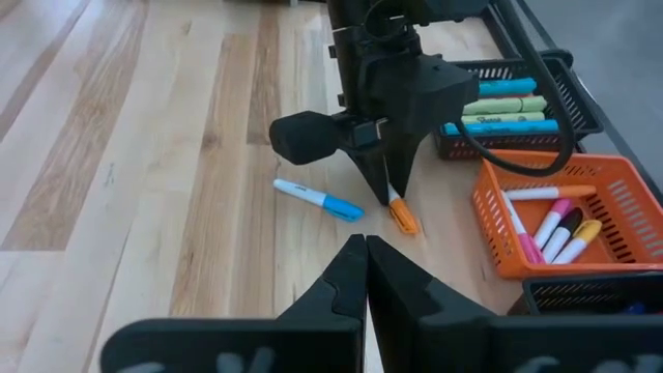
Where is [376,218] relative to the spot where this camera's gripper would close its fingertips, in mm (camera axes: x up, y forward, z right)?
(-10, 204, 30)

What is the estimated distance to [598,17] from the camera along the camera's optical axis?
240.4cm

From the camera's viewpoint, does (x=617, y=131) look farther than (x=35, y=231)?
Yes

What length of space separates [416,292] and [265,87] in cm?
36.4

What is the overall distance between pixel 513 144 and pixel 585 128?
0.292ft

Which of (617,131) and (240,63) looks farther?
(617,131)

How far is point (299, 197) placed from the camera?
31.4 centimetres

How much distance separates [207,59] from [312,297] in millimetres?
409

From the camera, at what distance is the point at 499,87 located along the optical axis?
0.392m

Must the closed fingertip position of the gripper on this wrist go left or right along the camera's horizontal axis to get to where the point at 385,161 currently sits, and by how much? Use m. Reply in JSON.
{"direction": "right", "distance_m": 0.037}

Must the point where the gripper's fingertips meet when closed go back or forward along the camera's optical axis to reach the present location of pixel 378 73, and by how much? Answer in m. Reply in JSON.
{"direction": "forward", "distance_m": 0.118}

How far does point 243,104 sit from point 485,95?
0.276 m

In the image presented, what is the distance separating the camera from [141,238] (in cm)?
27.4

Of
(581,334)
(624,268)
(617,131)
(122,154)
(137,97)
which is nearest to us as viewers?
(581,334)

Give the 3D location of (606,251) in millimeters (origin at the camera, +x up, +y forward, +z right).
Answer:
(-62, 323, 265)

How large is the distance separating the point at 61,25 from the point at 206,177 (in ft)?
0.968

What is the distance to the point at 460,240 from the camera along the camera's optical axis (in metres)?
0.312

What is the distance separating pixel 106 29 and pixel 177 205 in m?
0.280

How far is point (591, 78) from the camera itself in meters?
1.975

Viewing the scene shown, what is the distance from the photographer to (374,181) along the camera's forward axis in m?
0.308

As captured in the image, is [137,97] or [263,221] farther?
[137,97]

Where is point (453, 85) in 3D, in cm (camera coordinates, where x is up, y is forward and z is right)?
(6.5, 21.5, 7.7)

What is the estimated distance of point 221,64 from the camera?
1.319 ft

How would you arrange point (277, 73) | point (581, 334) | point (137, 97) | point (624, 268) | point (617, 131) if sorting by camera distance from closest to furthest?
point (581, 334) < point (624, 268) < point (137, 97) < point (277, 73) < point (617, 131)

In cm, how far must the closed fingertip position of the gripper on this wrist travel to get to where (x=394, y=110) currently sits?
13.9

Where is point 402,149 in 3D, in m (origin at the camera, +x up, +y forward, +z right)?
(0.032, 0.287, 0.059)

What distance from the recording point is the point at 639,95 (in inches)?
76.32
